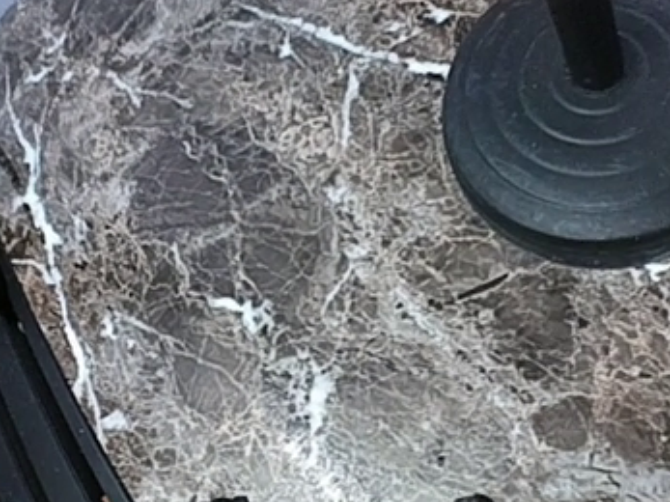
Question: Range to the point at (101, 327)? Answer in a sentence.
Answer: The distance from the camera to the point at (101, 327) is 27.2 cm.

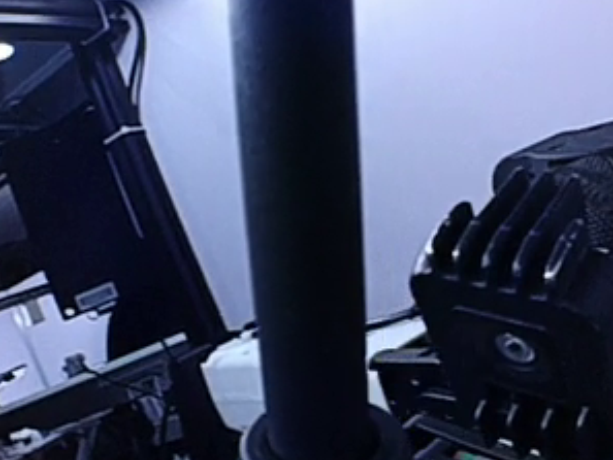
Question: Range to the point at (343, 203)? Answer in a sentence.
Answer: The distance from the camera to the point at (343, 203) is 6.4 cm.

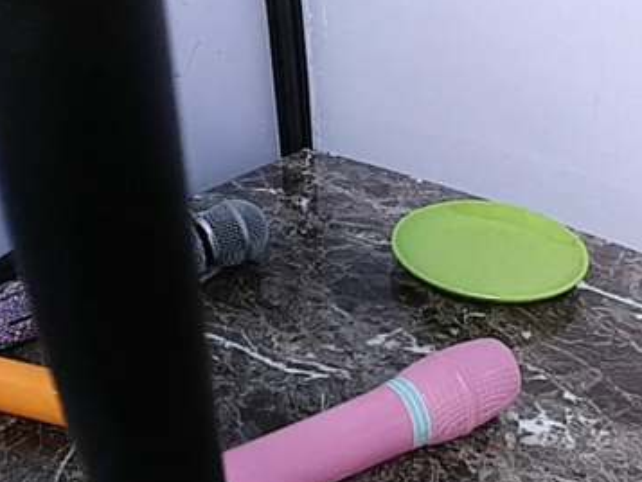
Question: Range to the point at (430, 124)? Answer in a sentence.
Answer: The distance from the camera to the point at (430, 124) is 62.4 cm.

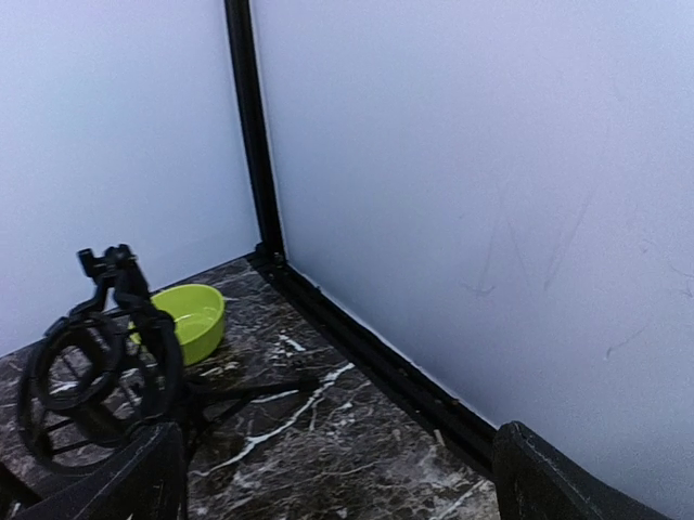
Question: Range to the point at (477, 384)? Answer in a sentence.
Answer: The distance from the camera to the point at (477, 384) is 32.9 cm.

